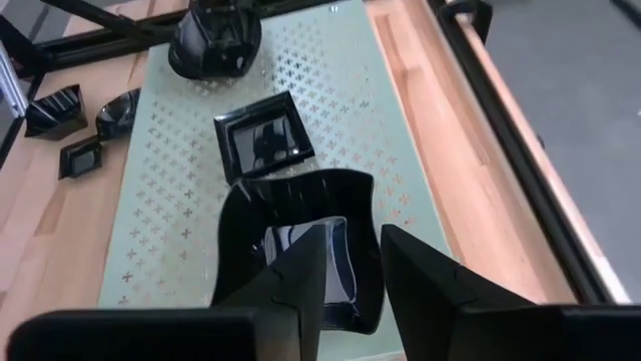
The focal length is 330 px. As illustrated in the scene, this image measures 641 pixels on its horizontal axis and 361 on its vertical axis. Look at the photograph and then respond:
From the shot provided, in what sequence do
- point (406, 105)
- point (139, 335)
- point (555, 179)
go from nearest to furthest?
point (139, 335) < point (555, 179) < point (406, 105)

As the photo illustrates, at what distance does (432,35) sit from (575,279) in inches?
15.22

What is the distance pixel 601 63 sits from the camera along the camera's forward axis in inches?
59.49

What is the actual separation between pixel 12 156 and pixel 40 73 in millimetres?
196

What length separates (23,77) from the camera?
592 mm

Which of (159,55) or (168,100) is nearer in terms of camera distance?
(168,100)

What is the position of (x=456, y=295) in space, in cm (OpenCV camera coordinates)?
(2.4, 2.1, 6.0)

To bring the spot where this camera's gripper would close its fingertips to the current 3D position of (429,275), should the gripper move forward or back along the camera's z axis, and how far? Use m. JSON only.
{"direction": "back", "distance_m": 0.041}

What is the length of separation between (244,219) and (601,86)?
6.079 ft

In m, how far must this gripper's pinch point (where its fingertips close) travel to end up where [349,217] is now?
0.085

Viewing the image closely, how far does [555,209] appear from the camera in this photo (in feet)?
1.093

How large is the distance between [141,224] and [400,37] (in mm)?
460

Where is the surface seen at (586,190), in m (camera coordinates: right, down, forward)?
(0.991, 0.036, 1.220)

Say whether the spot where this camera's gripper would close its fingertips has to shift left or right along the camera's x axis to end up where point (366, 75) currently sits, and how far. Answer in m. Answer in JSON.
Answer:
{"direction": "right", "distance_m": 0.023}

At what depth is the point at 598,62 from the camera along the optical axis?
1.517 meters

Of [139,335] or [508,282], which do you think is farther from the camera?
[508,282]

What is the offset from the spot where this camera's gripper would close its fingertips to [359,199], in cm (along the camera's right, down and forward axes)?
(0.8, -0.8, 7.7)

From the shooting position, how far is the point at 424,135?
0.417m

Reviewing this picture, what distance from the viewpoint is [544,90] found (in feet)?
4.856

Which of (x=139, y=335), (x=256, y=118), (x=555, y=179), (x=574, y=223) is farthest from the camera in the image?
(x=555, y=179)

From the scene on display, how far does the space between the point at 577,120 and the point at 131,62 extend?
1639 mm

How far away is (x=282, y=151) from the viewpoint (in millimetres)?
227

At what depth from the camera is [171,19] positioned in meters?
0.615

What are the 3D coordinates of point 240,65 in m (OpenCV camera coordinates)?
(-0.072, -0.096, 0.270)

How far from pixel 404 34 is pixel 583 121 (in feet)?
4.241

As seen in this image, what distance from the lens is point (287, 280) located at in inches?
2.63

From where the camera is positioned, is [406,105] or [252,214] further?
[406,105]
